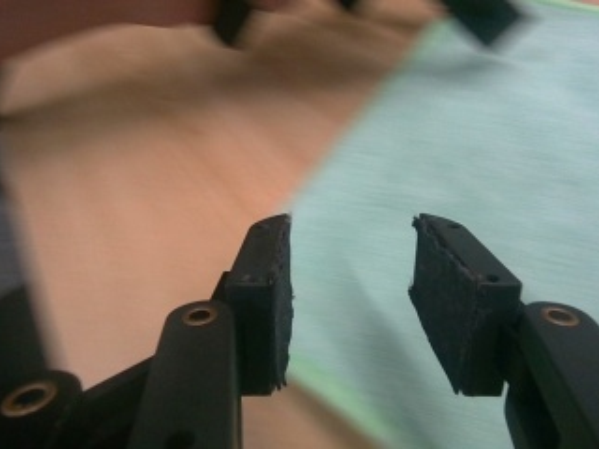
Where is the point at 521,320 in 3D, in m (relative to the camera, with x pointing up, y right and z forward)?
(-0.017, 0.038, 0.068)

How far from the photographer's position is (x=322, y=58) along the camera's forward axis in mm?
236

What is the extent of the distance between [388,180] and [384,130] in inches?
1.25

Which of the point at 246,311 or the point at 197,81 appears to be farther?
the point at 197,81

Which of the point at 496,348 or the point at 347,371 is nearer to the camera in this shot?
the point at 496,348

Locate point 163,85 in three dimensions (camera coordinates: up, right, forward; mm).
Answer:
(85, -82, 250)

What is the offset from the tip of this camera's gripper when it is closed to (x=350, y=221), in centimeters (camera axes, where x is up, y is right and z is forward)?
(0.8, 0.7, 5.4)

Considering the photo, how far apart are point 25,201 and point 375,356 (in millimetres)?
191

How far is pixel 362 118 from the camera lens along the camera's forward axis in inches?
7.87

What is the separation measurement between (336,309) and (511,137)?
0.363 ft

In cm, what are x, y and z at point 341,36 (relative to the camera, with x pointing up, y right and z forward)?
(11.5, 2.6, 24.6)

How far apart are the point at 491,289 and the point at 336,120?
0.15 m

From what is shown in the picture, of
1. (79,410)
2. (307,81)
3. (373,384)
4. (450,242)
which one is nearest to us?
(79,410)

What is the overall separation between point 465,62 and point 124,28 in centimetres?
24.2

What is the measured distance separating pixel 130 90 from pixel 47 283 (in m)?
0.13

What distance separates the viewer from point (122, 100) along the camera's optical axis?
249mm

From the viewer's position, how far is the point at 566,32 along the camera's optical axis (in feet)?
0.69

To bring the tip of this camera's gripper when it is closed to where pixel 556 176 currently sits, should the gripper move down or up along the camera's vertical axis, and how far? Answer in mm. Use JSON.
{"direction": "up", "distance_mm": 26}

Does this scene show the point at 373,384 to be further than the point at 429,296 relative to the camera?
Yes

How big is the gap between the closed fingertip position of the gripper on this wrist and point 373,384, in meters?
0.05

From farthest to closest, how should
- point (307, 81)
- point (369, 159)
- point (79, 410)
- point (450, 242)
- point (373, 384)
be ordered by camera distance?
1. point (307, 81)
2. point (369, 159)
3. point (373, 384)
4. point (450, 242)
5. point (79, 410)

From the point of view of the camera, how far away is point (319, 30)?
0.25m

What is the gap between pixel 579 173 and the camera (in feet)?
0.52

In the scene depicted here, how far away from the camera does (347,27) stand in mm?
250

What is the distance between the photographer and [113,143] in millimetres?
227

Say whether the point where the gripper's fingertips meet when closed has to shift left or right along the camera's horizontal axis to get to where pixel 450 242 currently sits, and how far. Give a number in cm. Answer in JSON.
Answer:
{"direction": "right", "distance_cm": 1.8}

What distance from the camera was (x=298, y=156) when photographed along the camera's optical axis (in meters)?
0.19
